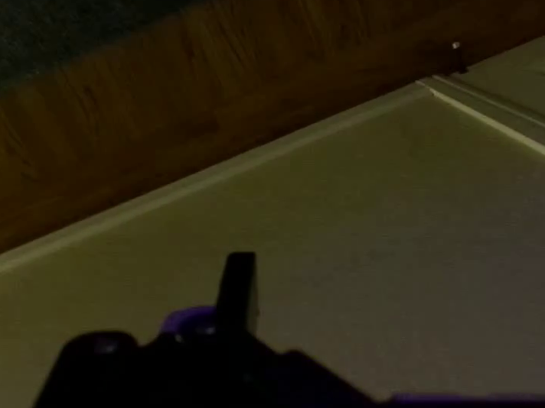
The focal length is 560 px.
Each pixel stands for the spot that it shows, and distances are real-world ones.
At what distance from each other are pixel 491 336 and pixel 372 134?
31.67 inches

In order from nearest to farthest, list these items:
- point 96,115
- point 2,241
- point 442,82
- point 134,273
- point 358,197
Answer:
1. point 358,197
2. point 134,273
3. point 442,82
4. point 96,115
5. point 2,241

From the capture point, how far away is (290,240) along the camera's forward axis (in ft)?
3.008

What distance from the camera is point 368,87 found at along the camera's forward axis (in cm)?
147.7

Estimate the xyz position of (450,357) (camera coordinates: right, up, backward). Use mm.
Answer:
(167, -145, -514)

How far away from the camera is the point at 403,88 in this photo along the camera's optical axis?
4.808 feet

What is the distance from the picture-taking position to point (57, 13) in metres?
1.398

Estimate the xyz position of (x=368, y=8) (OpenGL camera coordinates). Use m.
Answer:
(0.241, 0.486, -1.411)

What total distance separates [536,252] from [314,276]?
0.943ft

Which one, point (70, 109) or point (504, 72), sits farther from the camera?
point (70, 109)

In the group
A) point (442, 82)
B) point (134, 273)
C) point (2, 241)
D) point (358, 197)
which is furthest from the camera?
point (2, 241)

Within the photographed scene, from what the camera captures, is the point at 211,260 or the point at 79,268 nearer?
the point at 211,260

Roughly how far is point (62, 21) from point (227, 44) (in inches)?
15.55

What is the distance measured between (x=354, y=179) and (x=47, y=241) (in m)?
0.890

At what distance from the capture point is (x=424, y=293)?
2.057 ft

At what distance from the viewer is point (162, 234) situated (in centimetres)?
122.2

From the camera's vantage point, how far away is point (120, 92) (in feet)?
4.814

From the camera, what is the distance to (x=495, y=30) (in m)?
1.434

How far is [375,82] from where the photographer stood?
1473 mm

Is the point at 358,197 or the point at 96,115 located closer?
the point at 358,197

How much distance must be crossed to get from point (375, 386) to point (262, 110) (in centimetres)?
106.5

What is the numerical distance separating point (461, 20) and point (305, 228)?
0.820 metres

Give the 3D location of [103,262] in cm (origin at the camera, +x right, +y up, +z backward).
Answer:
(-35.6, -12.5, -120.9)
